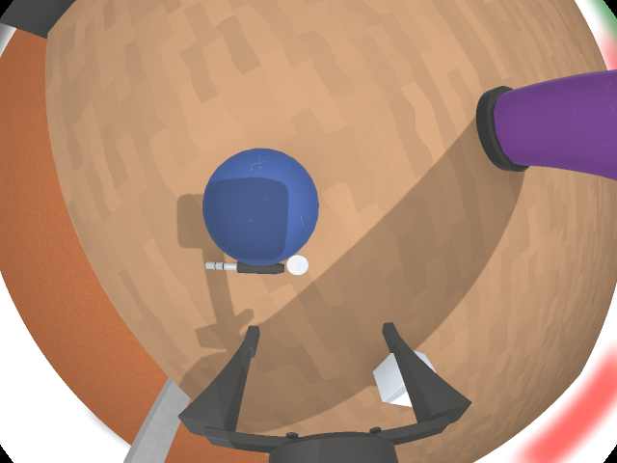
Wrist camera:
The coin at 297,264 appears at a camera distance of 19 centimeters.
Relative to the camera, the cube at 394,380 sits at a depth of 19 centimeters.
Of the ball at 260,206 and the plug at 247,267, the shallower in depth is the ball.
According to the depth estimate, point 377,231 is 19 centimeters from the camera.
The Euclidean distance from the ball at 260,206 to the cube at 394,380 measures 21 centimeters.
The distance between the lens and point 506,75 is 15 centimeters.
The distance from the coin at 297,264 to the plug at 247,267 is 4 centimeters.
